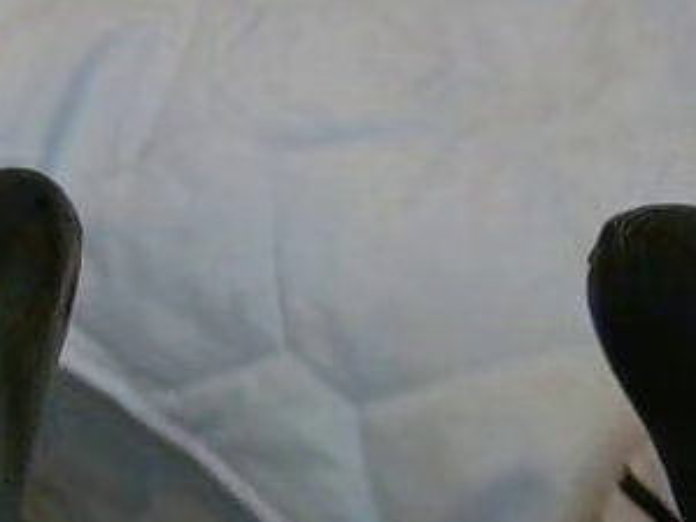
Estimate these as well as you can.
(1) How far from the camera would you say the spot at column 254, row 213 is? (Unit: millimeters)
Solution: ~364 mm
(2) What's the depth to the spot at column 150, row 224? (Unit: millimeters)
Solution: ~375 mm
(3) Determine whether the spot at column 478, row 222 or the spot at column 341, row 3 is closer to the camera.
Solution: The spot at column 478, row 222
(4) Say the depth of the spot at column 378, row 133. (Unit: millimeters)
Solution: ~380 mm
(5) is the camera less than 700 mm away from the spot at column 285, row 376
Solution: Yes
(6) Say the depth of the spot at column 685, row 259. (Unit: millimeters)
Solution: ~89 mm
